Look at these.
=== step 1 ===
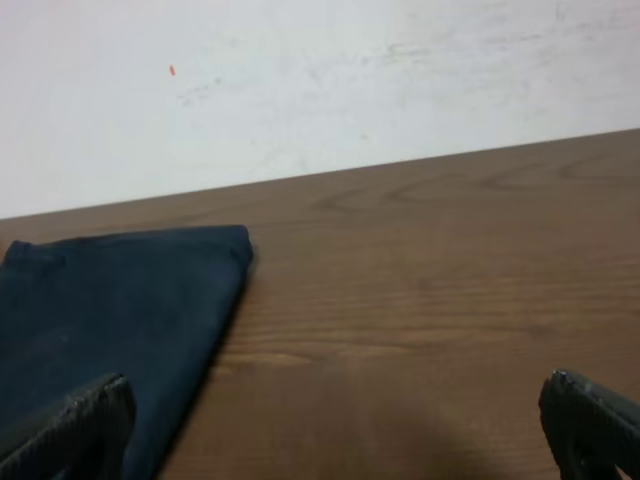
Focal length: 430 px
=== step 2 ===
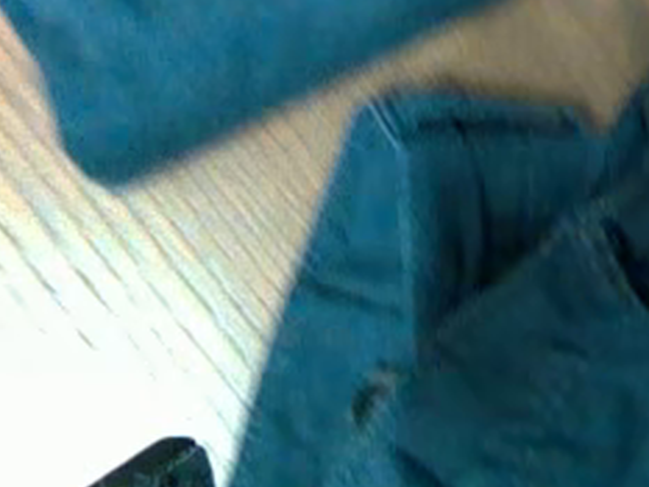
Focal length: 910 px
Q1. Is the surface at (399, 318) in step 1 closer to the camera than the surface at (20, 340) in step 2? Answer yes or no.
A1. No.

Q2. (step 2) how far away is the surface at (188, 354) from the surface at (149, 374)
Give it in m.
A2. About 0.010 m.

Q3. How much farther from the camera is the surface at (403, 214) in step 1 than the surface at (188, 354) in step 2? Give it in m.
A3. 0.250 m.

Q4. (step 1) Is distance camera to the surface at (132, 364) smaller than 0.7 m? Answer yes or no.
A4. Yes.

